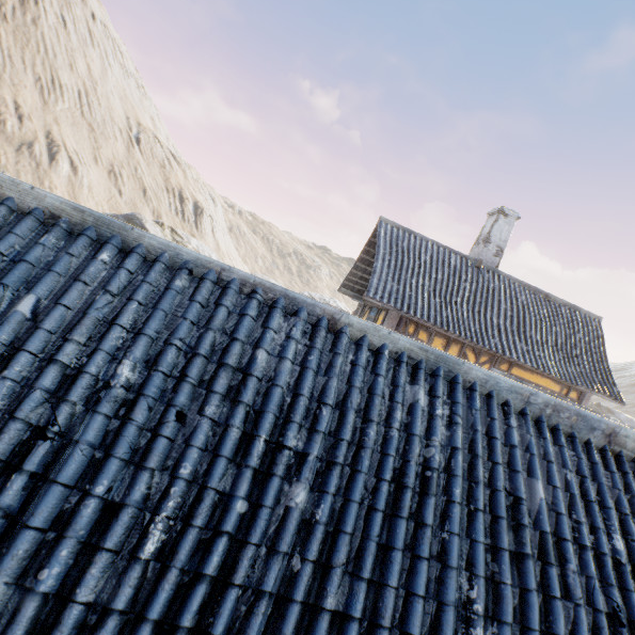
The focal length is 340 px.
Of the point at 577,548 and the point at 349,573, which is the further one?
the point at 577,548

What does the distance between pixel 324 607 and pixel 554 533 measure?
1.91m

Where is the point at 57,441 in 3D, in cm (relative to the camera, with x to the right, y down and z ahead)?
(-144, 69, 187)

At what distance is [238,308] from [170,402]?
2.79 ft

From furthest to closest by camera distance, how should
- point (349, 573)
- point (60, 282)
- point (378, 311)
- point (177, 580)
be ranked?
1. point (378, 311)
2. point (60, 282)
3. point (349, 573)
4. point (177, 580)

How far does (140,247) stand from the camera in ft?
8.53

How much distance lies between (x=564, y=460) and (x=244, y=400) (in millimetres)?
2804

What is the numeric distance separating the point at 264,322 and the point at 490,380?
2066 millimetres

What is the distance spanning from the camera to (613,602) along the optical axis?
245 centimetres

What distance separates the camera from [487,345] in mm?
11224

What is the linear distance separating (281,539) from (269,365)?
111 centimetres

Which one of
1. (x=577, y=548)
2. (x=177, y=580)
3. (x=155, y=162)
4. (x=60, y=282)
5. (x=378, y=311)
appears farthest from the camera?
(x=155, y=162)

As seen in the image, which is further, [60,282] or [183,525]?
[60,282]

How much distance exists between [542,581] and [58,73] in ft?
240

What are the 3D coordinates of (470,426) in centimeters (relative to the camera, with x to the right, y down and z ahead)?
(126, 90, 280)

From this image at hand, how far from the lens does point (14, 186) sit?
249 cm

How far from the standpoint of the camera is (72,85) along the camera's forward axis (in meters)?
52.6

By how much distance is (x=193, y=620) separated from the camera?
1.72 m

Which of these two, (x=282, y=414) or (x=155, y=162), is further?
(x=155, y=162)

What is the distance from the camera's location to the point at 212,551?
188cm

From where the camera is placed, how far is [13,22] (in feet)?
157

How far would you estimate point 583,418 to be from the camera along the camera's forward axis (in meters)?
3.19

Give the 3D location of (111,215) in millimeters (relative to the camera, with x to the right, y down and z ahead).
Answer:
(-20292, -10044, 33827)
